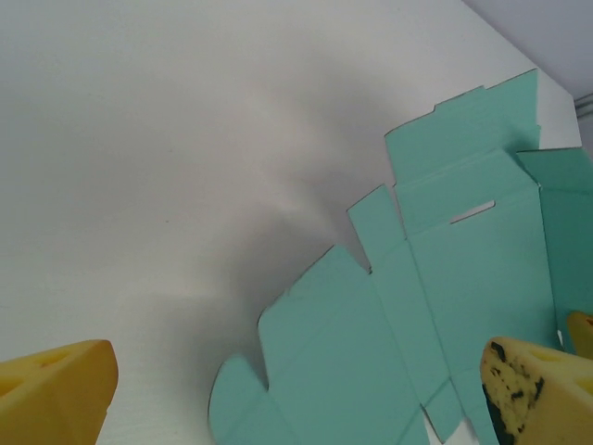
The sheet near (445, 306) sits 21.4 cm from the gripper's fingertips.
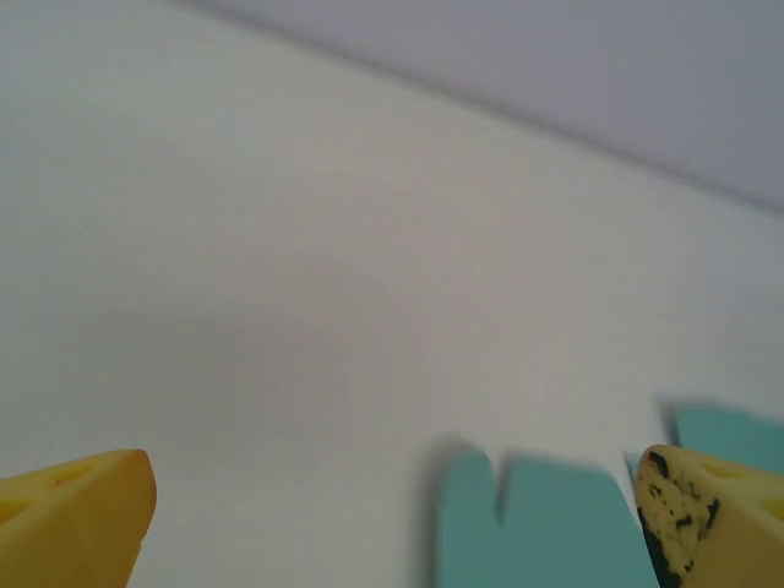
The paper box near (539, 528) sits 20.5 cm from the gripper's fingertips.
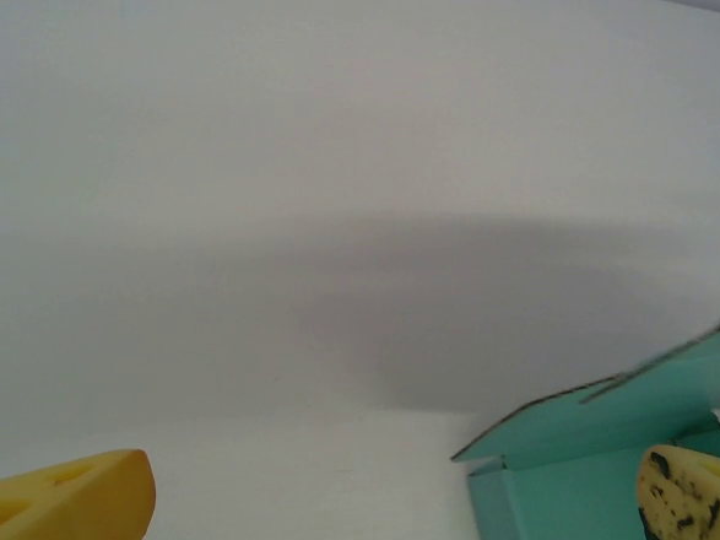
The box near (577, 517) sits 22.5 cm from the gripper's fingertips.
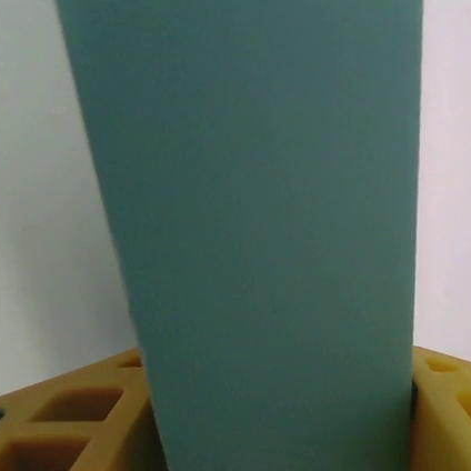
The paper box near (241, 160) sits 5.8 cm from the gripper's fingertips.
